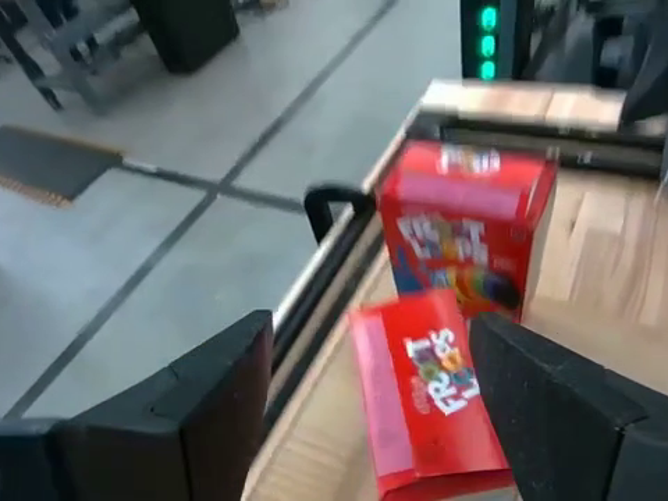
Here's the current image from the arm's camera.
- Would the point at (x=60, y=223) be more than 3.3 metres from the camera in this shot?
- Nope
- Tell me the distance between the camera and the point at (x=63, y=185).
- About 2.51 metres
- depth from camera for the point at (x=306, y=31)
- About 3.31 metres
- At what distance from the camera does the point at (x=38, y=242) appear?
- About 2.23 metres
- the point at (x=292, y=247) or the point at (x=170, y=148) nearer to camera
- The point at (x=292, y=247)
